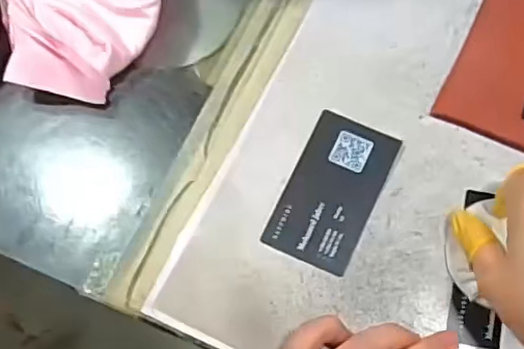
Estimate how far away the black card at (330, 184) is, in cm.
33.2
